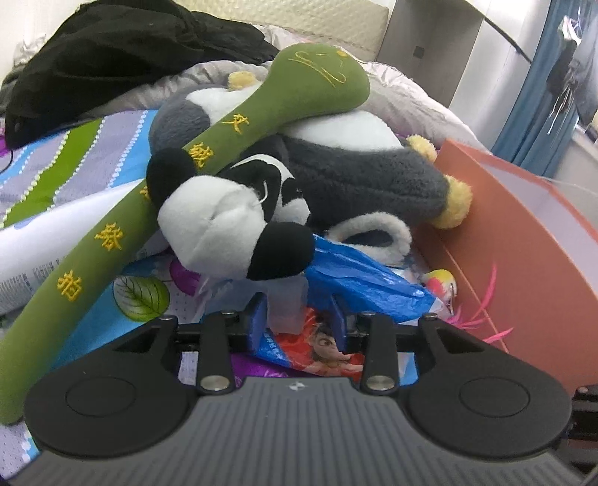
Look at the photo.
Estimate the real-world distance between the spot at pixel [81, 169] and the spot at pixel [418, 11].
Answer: 2.180m
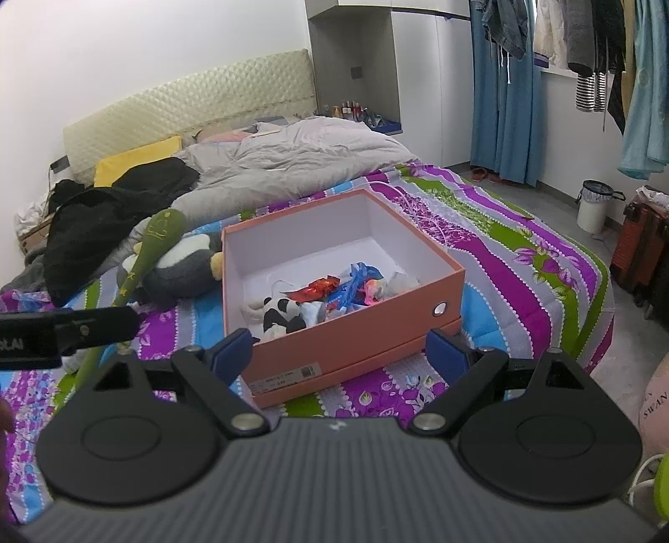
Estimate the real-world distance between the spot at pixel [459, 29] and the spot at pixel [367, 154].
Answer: 1.629m
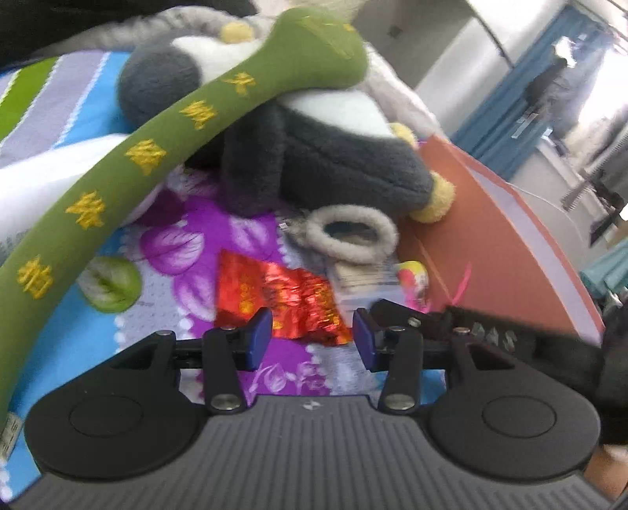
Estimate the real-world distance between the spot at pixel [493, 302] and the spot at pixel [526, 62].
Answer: 2.488m
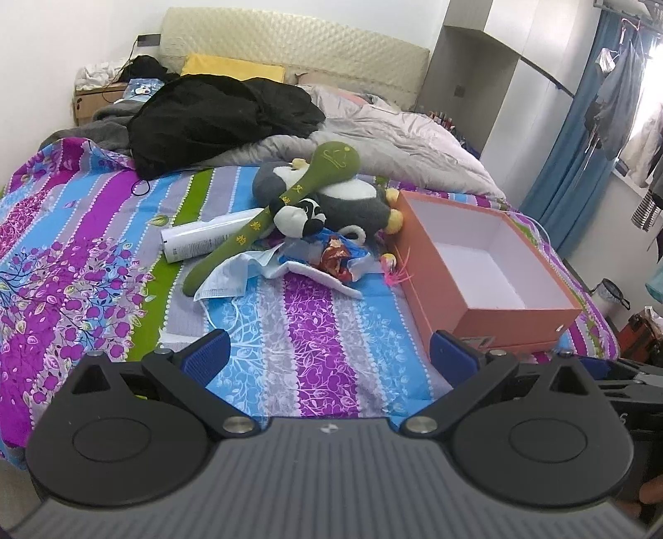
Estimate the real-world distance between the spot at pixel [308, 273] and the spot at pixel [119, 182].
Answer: 0.523m
